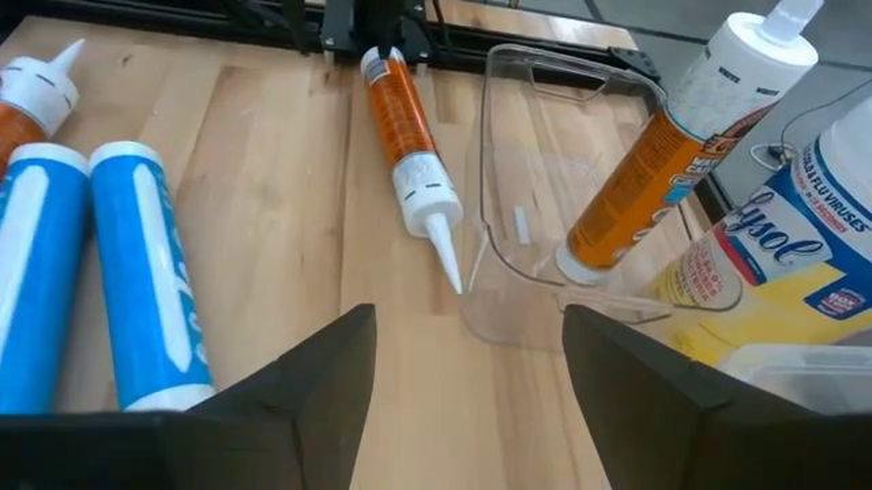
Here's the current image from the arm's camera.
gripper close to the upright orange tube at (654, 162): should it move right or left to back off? left
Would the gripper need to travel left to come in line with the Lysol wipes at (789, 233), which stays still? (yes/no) No.
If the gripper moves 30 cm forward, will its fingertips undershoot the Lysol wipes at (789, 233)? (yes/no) No.
